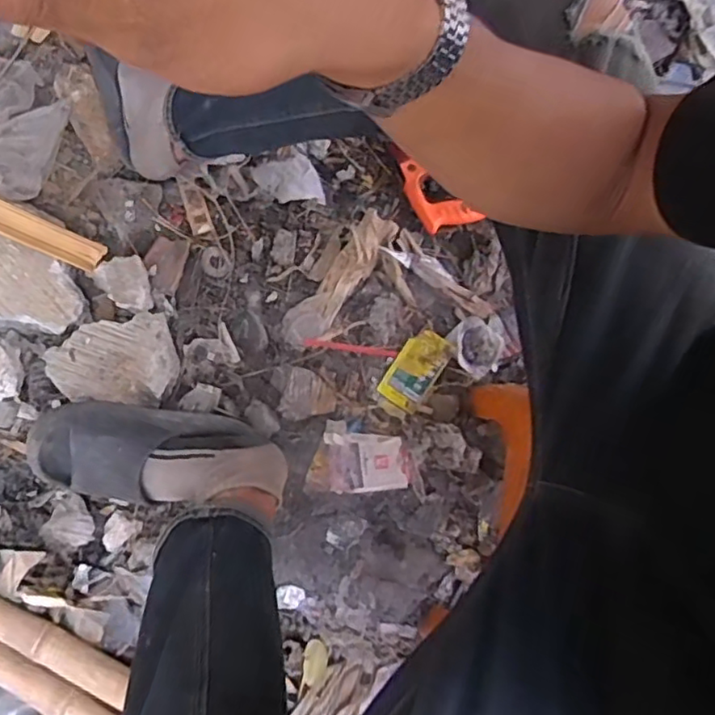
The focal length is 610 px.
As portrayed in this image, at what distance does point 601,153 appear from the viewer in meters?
0.340

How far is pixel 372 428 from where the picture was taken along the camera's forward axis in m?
0.815

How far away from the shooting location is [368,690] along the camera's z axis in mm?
777

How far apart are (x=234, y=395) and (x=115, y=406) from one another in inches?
6.22

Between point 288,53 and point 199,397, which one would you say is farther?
point 199,397

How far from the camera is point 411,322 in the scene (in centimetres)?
85.2

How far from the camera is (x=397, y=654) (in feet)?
2.589

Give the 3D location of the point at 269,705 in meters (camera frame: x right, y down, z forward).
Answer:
(-0.073, 0.259, 0.489)

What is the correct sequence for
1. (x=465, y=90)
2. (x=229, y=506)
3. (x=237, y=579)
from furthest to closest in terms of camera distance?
(x=229, y=506)
(x=237, y=579)
(x=465, y=90)

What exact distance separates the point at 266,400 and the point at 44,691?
42.9cm

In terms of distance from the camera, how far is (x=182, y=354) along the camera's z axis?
0.786 m

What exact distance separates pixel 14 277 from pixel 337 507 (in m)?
0.521

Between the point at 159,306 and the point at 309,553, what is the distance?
1.212 feet

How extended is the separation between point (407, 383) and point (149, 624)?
16.89 inches

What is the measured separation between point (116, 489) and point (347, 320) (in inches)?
14.46

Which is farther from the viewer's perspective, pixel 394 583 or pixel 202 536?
pixel 394 583

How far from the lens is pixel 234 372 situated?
80.1 cm

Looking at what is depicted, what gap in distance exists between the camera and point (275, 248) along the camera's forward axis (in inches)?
32.35

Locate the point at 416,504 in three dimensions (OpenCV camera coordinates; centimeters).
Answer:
(6.2, 17.9, 82.0)

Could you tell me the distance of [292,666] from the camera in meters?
0.774

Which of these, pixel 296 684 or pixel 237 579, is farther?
pixel 296 684

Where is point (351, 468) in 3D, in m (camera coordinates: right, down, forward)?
(-0.017, 0.134, 0.797)

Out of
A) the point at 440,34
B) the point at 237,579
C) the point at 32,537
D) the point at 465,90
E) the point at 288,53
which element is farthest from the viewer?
the point at 32,537
